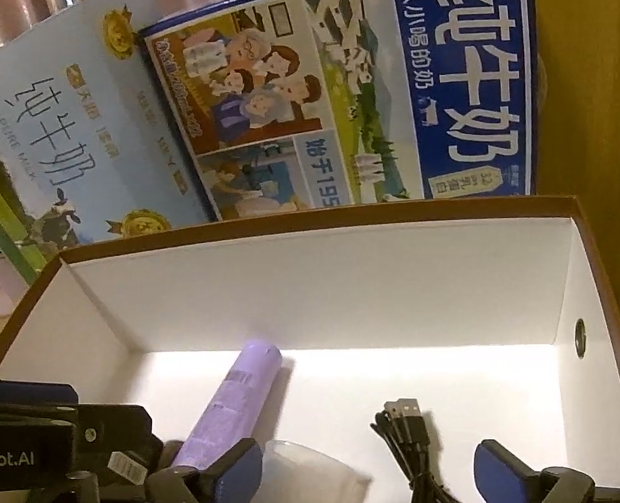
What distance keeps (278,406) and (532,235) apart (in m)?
0.192

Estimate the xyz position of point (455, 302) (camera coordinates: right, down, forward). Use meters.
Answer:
(0.085, 0.029, 0.266)

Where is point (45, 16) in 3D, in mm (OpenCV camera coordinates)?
(-764, -704, 1064)

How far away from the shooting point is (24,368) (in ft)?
0.884

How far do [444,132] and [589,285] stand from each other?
187mm

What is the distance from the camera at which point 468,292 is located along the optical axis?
25.7cm

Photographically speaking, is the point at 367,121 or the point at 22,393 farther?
the point at 367,121

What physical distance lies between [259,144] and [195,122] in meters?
0.056

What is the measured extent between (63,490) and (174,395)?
270mm

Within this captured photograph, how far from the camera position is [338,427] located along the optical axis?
0.900 ft

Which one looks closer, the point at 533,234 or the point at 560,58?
the point at 533,234

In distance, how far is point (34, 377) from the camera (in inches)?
10.88

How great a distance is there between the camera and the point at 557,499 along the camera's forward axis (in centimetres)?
6.9

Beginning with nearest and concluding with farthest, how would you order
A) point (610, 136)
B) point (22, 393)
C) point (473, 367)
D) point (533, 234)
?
point (22, 393), point (533, 234), point (473, 367), point (610, 136)

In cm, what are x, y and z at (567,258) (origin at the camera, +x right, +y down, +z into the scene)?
(13.6, 0.0, 22.4)

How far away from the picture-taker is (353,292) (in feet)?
0.911

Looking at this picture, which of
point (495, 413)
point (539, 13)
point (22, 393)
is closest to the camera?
point (22, 393)

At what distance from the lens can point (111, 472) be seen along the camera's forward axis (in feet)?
0.755

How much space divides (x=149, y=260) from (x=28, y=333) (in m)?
0.102

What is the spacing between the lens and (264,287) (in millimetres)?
290

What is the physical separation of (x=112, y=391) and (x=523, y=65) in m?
0.398

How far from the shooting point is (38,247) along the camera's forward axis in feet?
1.297

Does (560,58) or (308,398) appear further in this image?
(560,58)
